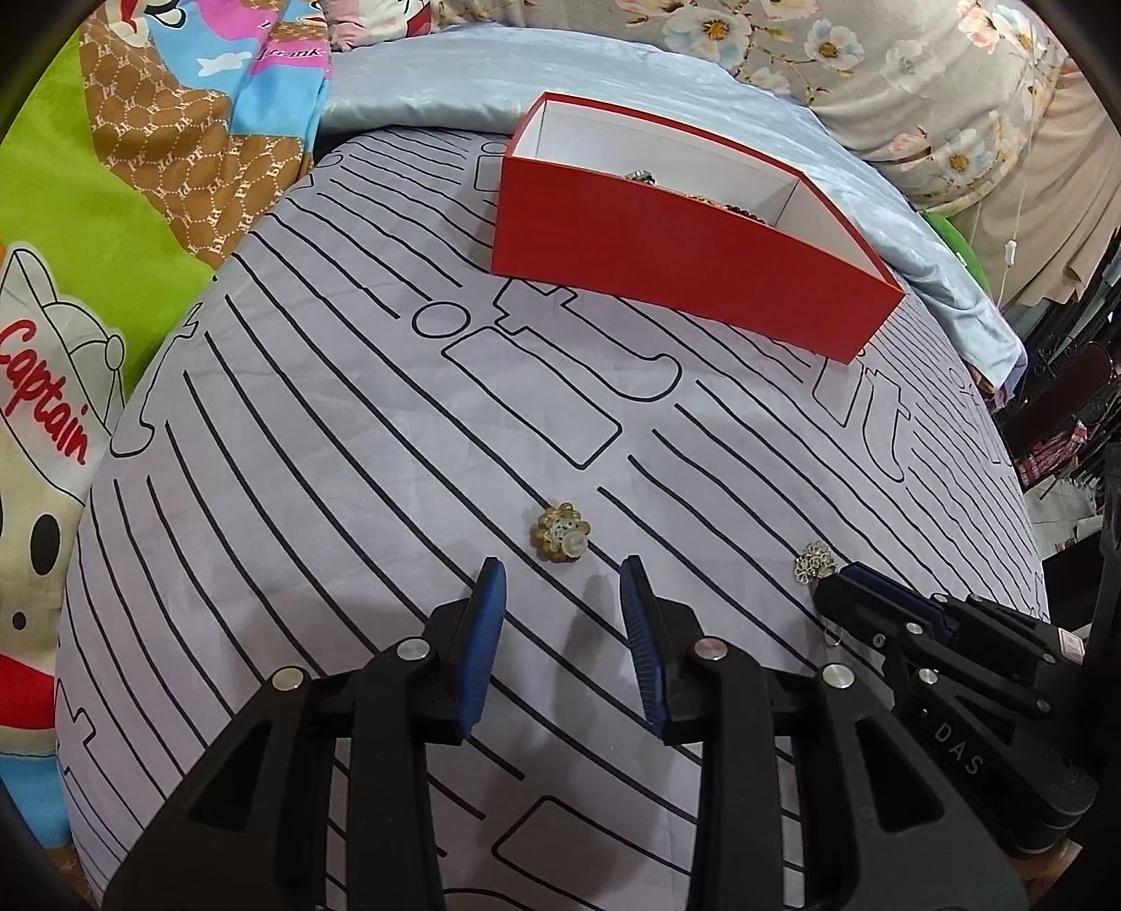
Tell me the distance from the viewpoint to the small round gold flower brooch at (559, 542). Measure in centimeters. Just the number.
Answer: 13.8
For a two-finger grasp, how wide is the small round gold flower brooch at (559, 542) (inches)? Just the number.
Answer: 0.8
